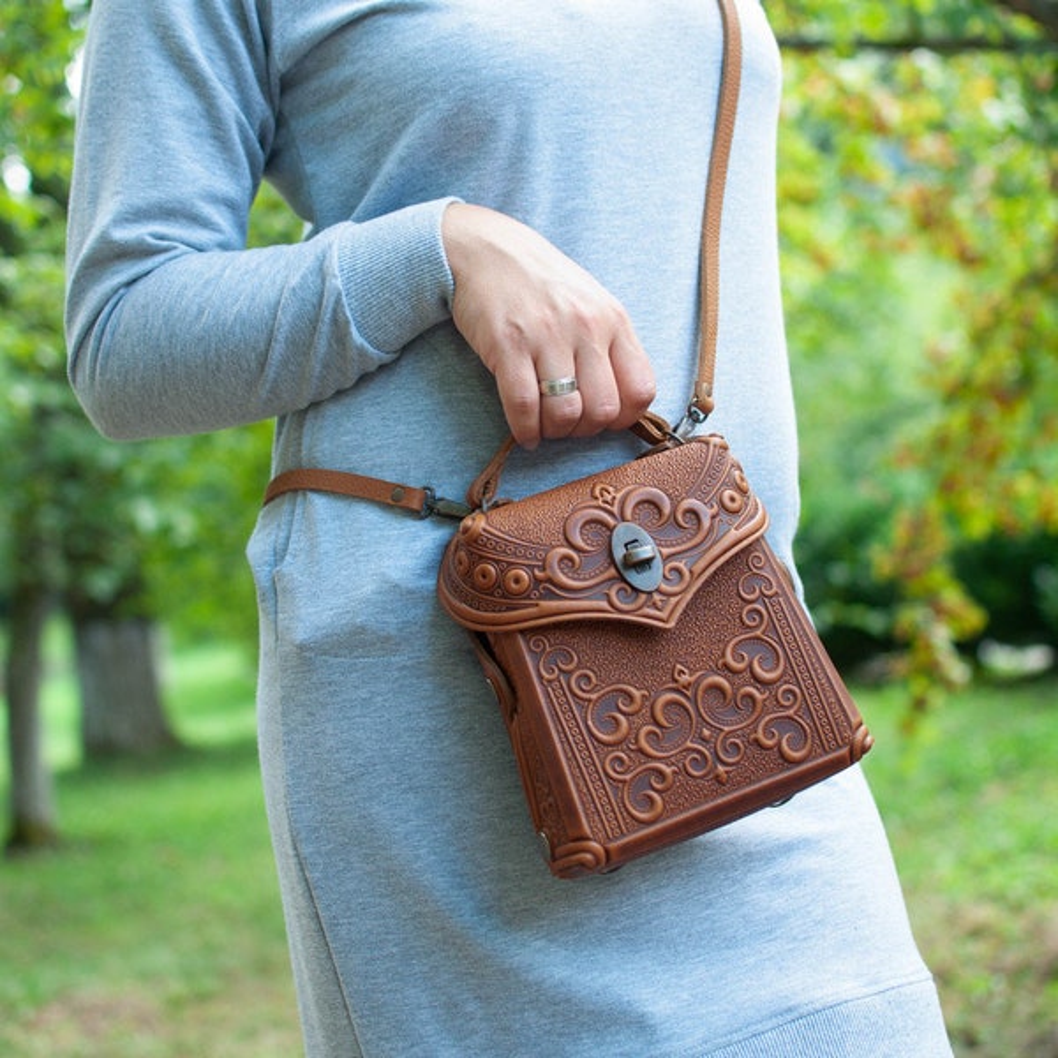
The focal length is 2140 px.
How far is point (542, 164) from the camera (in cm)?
104.2
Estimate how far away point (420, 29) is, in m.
1.05
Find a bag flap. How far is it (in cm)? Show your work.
Pixel: (582, 531)
Edge pixels: (438, 595), (755, 496)
Size in pixels = √((755 - 438)² + (595 - 496)²) = 332 px
True size ≈ 15.5 cm
Depth = focal length × true size / size in pixels = 2140 × 15.5 / 332 = 99.9 cm
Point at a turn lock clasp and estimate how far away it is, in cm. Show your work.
Pixel: (637, 556)
Edge pixels: (621, 522), (653, 589)
Size in pixels = √((653 - 621)² + (589 - 522)²) = 74 px
True size ≈ 3.5 cm
Depth = focal length × true size / size in pixels = 2140 × 3.5 / 74 = 101.2 cm
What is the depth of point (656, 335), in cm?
104.9
